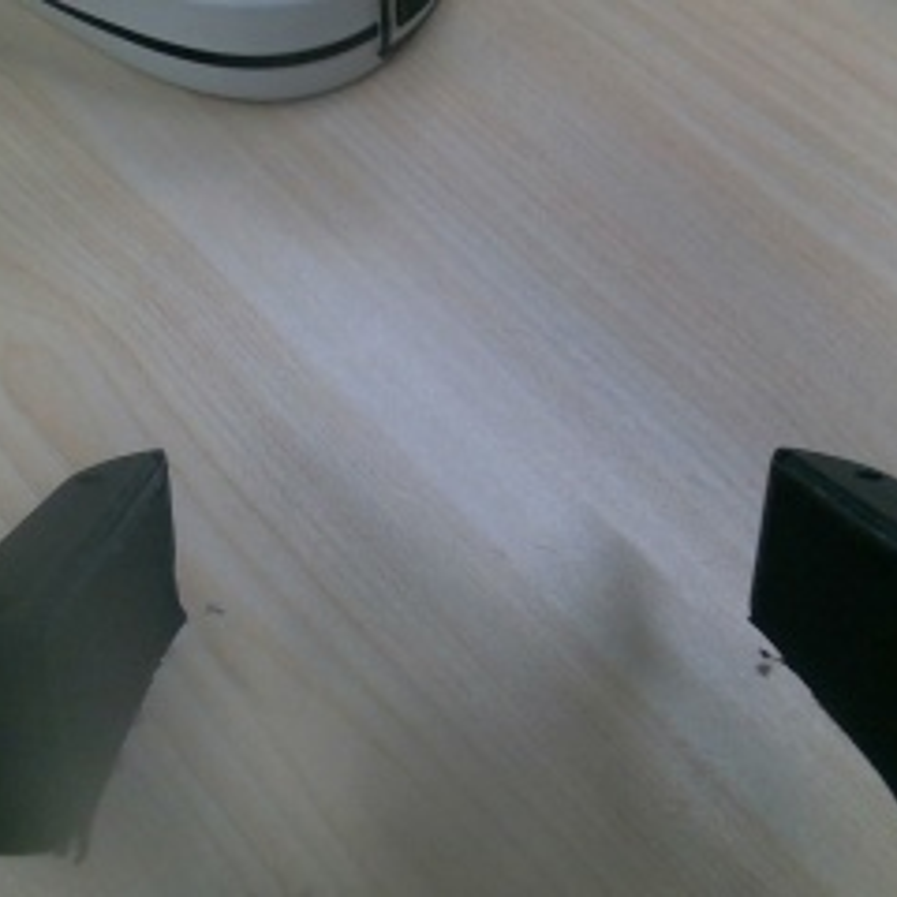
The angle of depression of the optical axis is 75°.
